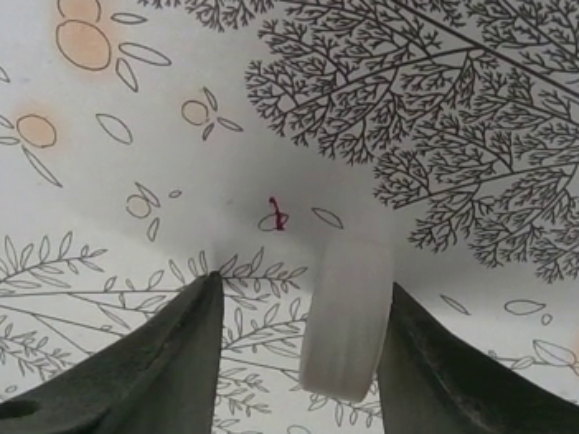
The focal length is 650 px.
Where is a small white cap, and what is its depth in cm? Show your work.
Pixel: (347, 316)
Endpoints: (332, 396), (364, 236)
Apparent size = sqrt((364 - 332)**2 + (396 - 236)**2) = 163 px
Real size ~ 3.5 cm
Distance = focal length * real size / apparent size = 650 * 3.5 / 163 = 14.0 cm
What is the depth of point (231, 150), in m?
0.133
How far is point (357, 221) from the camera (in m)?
0.139
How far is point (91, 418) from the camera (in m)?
0.070
